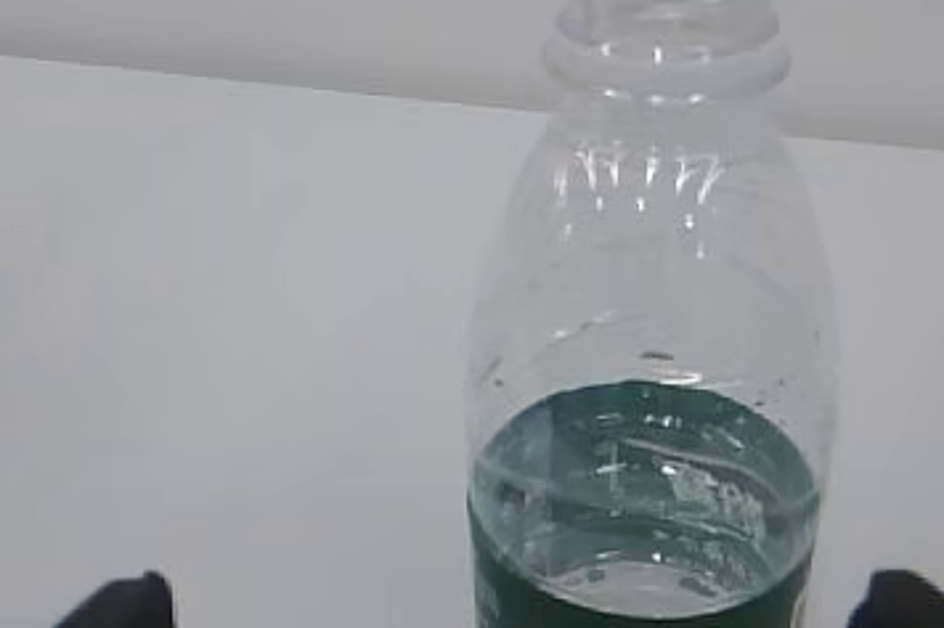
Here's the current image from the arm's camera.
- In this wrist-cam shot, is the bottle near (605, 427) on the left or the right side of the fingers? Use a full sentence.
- Compared with the jaws, the bottle near (605, 427) is off to the right.
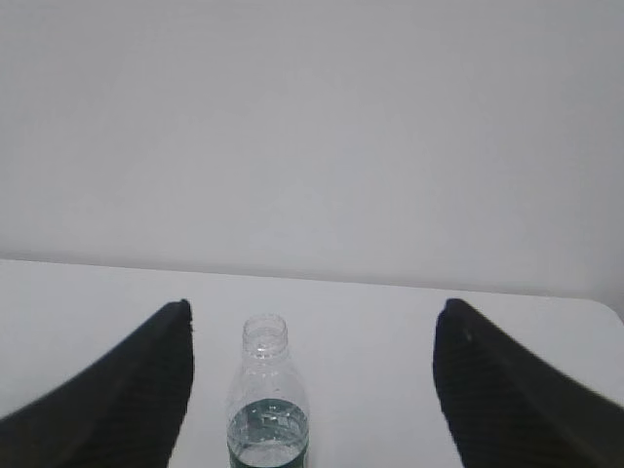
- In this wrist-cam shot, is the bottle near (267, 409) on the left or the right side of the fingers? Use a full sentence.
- Compared with the jaws, the bottle near (267, 409) is off to the left.
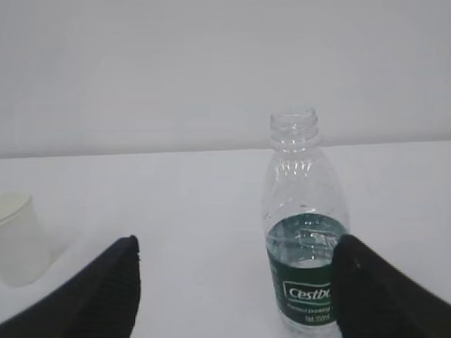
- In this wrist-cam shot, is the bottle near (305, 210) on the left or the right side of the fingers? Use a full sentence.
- Compared with the jaws, the bottle near (305, 210) is off to the right.
